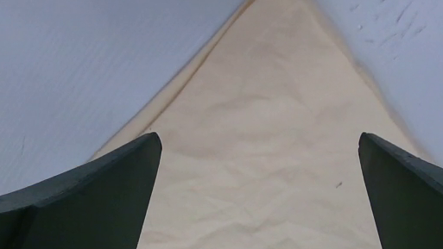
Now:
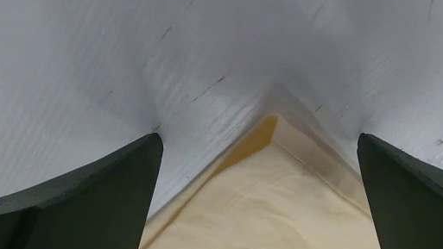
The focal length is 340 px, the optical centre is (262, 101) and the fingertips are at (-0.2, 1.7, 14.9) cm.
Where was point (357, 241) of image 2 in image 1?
[335, 83]
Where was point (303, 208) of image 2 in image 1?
[297, 48]
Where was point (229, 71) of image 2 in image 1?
out of view
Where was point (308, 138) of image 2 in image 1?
out of view
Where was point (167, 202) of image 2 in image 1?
[199, 48]
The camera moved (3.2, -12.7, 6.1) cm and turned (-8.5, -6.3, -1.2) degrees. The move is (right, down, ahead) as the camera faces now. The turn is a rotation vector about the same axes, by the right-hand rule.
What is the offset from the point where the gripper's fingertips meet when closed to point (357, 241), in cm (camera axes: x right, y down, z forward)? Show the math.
Match in image 1: (335, 83)
Lens distortion: small
Without the rotation = (335, 83) rotated by (8.5, 6.3, 1.2) degrees = (378, 32)
Shift in y = 32 - 241 = -209 px
Pixels from centre = 32 - 101 = -69 px
Depth = (focal length × move down - pixels from centre × move ahead) / shift = (340 × (-12.7) - (-69) × 6.1) / (-209) = (-4318 - (-420.9)) / (-209) = -3897.1 / (-209) = 18.6 cm
Right of the camera = (x - centre x) × depth / focal length = (357 - 262) × 18.6 / 340 = 5.2 cm
Down from the camera = (y - centre y) × depth / focal length = (241 - 101) × 18.6 / 340 = 7.7 cm
From the fingertips = (right, down, depth) - fingertips = (5.2, 7.7, 18.6) - (-0.2, 1.7, 14.9) = (5.4, 6.0, 3.7) cm
Between the fingers? no
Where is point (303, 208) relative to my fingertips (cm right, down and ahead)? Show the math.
Match in image 1: (297, 48)
Lens distortion: small
Without the rotation = (297, 48) rotated by (8.5, 6.3, 1.2) degrees = (339, -6)
Shift in y = -6 - 208 = -214 px
Pixels from centre = -6 - 101 = -107 px
Depth = (focal length × move down - pixels from centre × move ahead) / shift = (340 × (-12.7) - (-107) × 6.1) / (-214) = (-4318 - (-652.7)) / (-214) = -3665.3 / (-214) = 17.1 cm
Right of the camera = (x - centre x) × depth / focal length = (303 - 262) × 17.1 / 340 = 2.1 cm
Down from the camera = (y - centre y) × depth / focal length = (208 - 101) × 17.1 / 340 = 5.4 cm
From the fingertips = (right, down, depth) - fingertips = (2.1, 5.4, 17.1) - (-0.2, 1.7, 14.9) = (2.3, 3.7, 2.2) cm
Between the fingers? no
